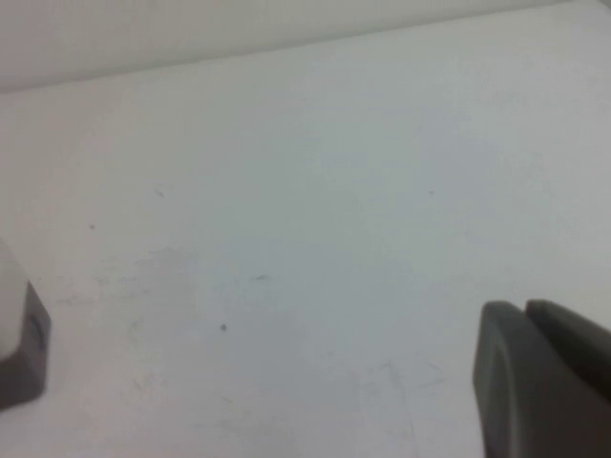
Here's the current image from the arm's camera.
[INFO] pixel x=179, y=265 or the grey box @ x=21, y=348 farther away: pixel x=179, y=265
[INFO] pixel x=179, y=265 to pixel x=35, y=274 straight line: 11 centimetres
[INFO] viewer distance to pixel x=357, y=87: 57 centimetres
